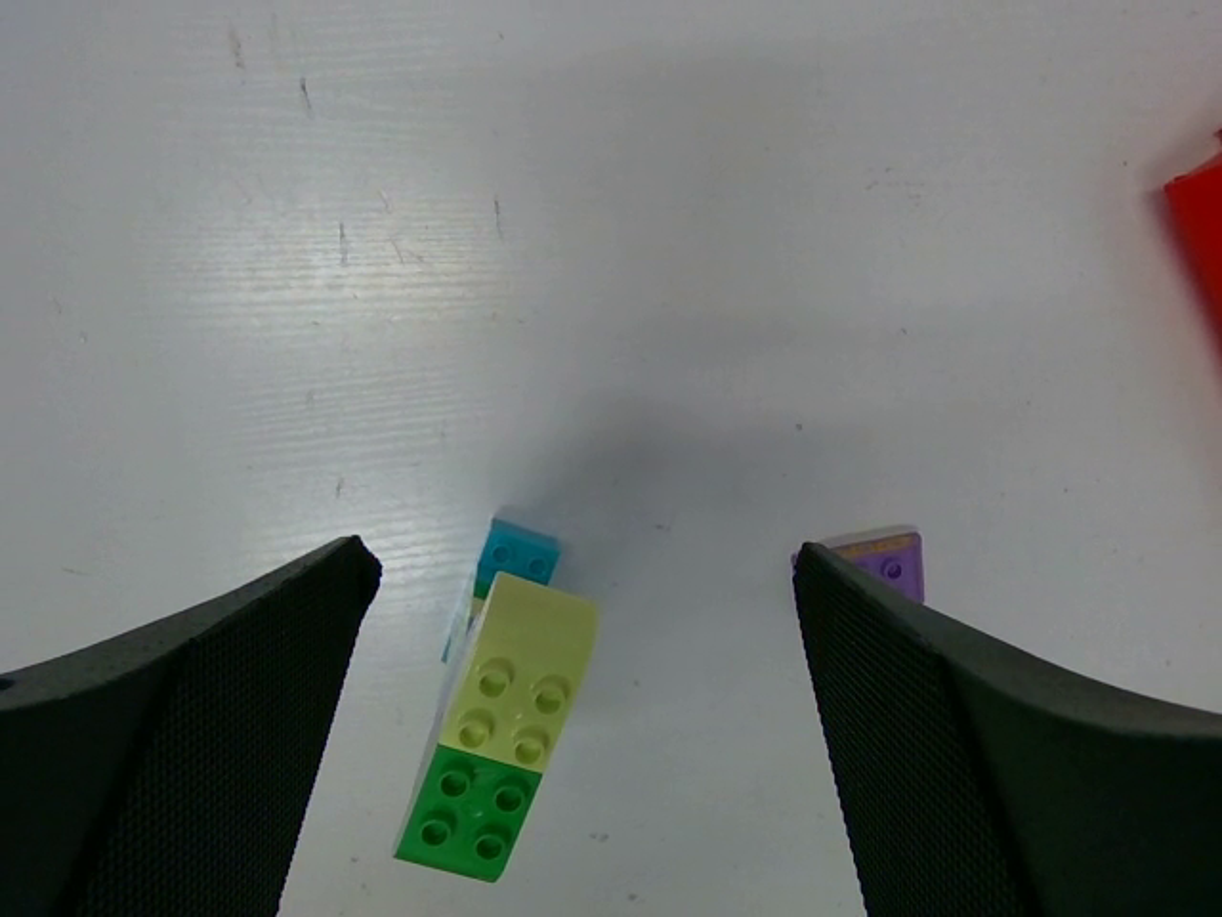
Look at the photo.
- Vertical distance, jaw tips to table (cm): 18.0
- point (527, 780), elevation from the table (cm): 13.0
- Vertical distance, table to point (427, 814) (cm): 13.2
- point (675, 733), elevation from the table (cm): 0.0
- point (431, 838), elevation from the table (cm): 13.2
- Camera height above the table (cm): 32.3
